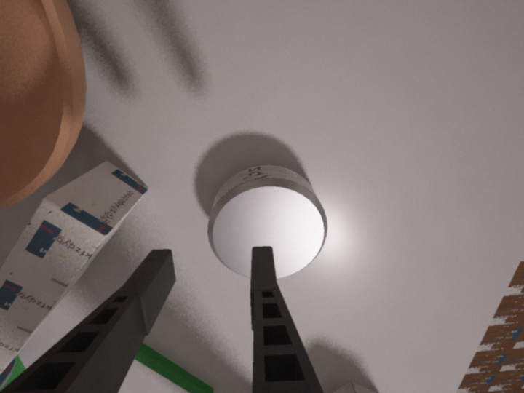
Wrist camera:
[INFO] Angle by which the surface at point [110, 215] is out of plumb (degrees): 0 deg
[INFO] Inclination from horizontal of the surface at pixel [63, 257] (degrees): 0 deg
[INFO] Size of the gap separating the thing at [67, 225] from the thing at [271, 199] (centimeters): 5.0 centimeters
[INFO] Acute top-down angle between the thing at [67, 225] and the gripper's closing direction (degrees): 47 deg
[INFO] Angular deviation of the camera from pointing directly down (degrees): 26 deg
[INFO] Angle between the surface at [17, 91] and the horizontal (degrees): 0 deg
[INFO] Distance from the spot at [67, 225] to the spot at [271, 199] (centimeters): 11.3 centimeters
